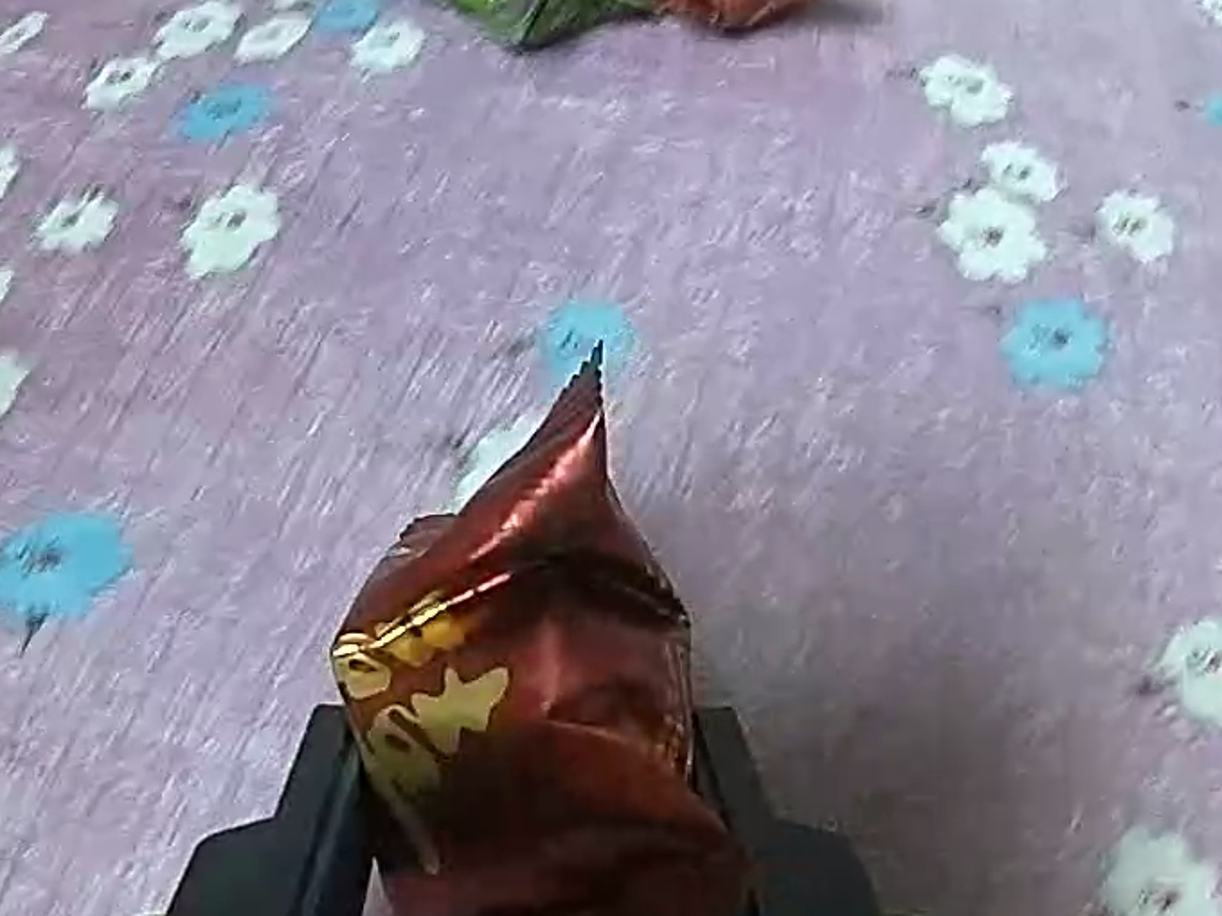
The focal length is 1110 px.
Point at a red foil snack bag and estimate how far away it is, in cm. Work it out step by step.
Location: (512, 650)
Opposite edges: (350, 718), (688, 640)
Span in the image = sqrt((688 - 350)^2 + (718 - 640)^2) = 347 px
True span ≈ 3.3 cm
Depth = focal length * true span / span in the image = 1110 * 3.3 / 347 = 10.6 cm
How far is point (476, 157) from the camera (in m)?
0.239
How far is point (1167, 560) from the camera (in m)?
0.165
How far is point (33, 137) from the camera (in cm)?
25.9
